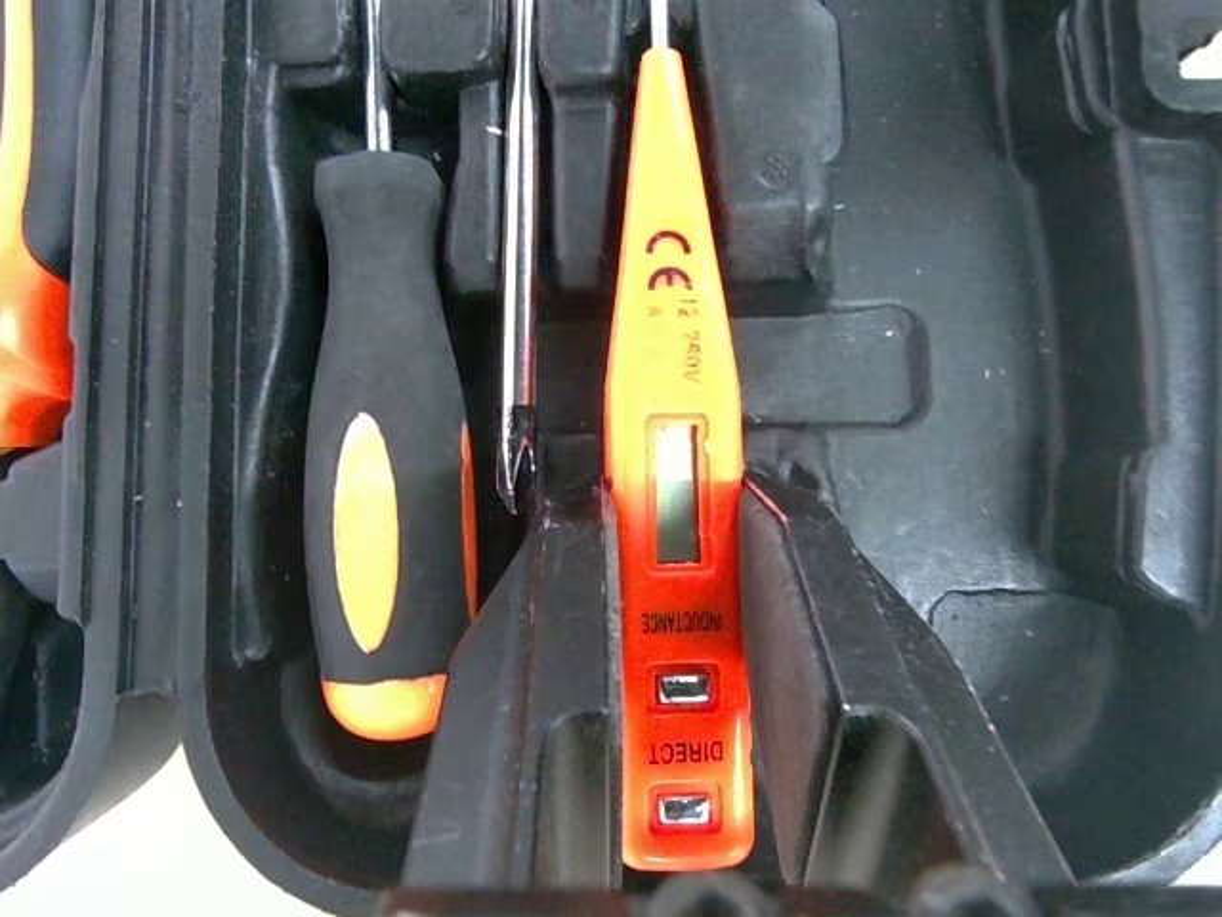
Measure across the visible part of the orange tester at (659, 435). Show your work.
Physical span ≈ 1.7 cm
Edge pixels: (607, 437), (742, 433)
Span in the image = √((742 − 607)² + (437 − 433)²) = 135 px
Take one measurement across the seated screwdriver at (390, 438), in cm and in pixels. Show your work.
Physical span ≈ 9.5 cm
Edge pixels: (390, 83), (390, 740)
Span in the image = 740 − 83 = 657 px
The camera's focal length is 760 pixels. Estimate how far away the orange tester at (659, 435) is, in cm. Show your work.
Depth = focal length × physical span ÷ span in the image = 760 × 1.7 ÷ 135 = 9.6 cm
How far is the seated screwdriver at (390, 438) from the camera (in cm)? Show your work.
Depth = focal length × physical span ÷ span in the image = 760 × 9.5 ÷ 657 = 11.0 cm
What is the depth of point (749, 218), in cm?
9.9
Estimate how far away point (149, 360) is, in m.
0.099
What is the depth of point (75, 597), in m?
0.097
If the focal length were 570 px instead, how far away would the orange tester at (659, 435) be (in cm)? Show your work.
Depth = focal length × physical span ÷ span in the image = 570 × 1.7 ÷ 135 = 7.2 cm
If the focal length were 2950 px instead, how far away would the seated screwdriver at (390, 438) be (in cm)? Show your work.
Depth = focal length × physical span ÷ span in the image = 2950 × 9.5 ÷ 657 = 42.7 cm
